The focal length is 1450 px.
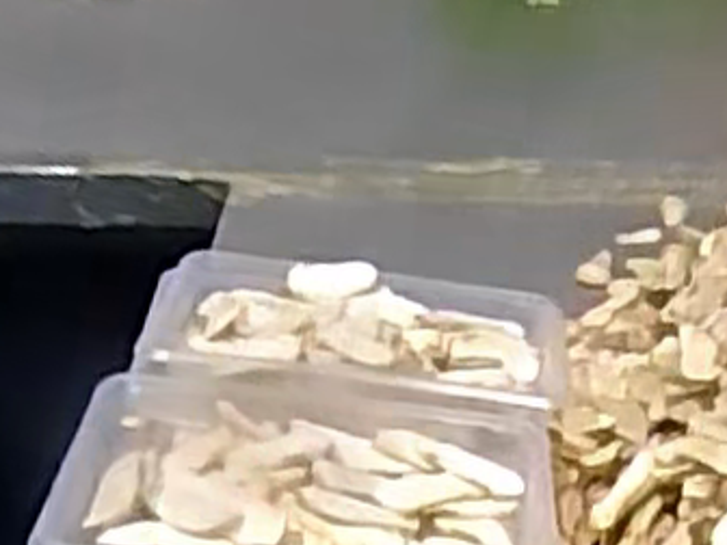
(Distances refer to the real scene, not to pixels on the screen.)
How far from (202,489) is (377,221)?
0.551m

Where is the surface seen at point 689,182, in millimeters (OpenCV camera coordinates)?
(259, -72, 1140)

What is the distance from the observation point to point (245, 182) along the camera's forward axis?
1.162 m

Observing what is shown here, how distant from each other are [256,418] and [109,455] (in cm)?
6.9

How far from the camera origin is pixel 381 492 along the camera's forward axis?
2.131ft

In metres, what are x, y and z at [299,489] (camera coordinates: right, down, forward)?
(-0.027, 0.095, 0.636)

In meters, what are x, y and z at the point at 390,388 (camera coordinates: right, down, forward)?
(0.014, 0.057, 0.709)

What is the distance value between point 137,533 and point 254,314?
0.655 feet

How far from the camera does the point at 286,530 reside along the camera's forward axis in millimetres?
601

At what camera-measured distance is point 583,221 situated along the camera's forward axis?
1142mm

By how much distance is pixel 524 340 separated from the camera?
79.4cm

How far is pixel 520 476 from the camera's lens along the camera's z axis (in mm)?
662

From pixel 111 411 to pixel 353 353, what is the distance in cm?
12.0

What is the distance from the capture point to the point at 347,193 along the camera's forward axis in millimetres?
1162

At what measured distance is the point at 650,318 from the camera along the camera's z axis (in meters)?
0.897

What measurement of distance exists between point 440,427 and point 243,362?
0.336 feet

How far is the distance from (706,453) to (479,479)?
0.377 ft

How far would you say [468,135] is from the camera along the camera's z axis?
1.514m
